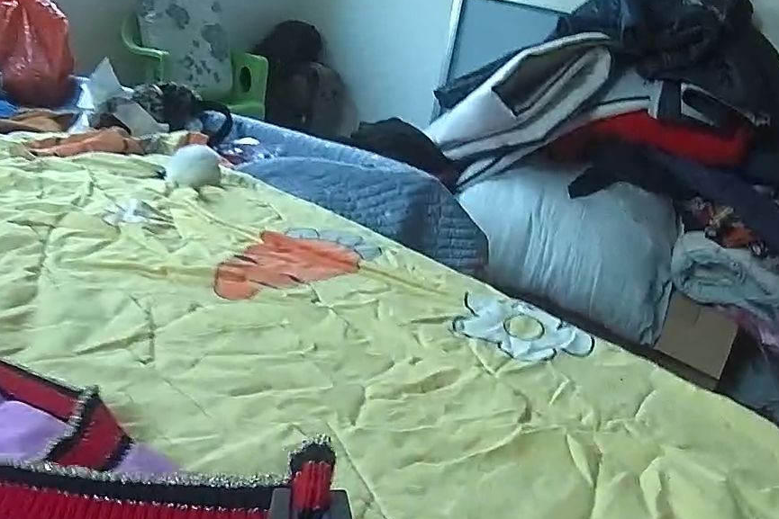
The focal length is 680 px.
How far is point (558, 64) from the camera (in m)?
1.557
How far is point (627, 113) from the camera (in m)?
1.512
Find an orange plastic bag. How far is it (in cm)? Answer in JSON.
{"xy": [20, 43], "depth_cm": 139.0}
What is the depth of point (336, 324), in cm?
44.2
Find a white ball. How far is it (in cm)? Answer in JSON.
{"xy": [195, 166], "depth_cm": 69.9}
